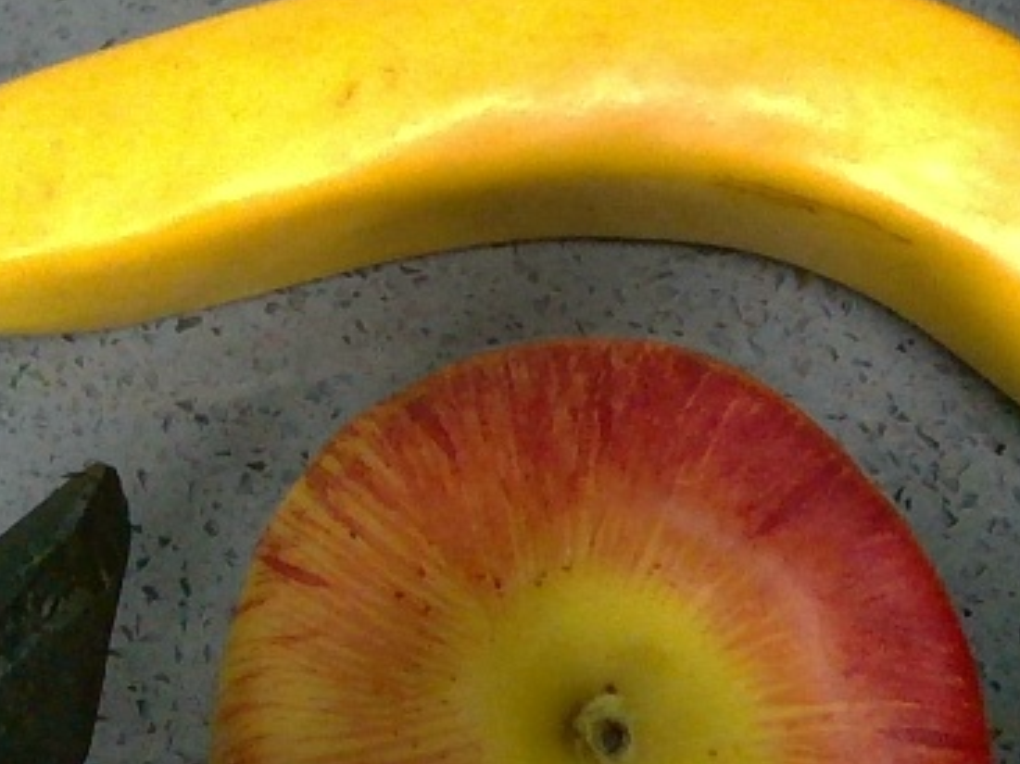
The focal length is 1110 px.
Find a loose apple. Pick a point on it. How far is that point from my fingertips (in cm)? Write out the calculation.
Where the fingertips would meet: at (569, 483), depth: about 10.2 cm
Loose apple: at (696, 515), depth: about 8.4 cm
Ahead = object depth - fingertip depth = 8.4 - 10.2 = -1.8 cm
Right of the fingertips: about 0.8 cm
Down from the fingertips: about -0.1 cm
Total distance = sqrt(ahead^2 + right^2 + down^2) = sqrt((-1.8)^2 + 0.8^2 + (-0.1)^2) = 2.0 cm
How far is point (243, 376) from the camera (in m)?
0.16
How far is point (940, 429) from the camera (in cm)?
15.3
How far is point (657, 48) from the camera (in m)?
0.14
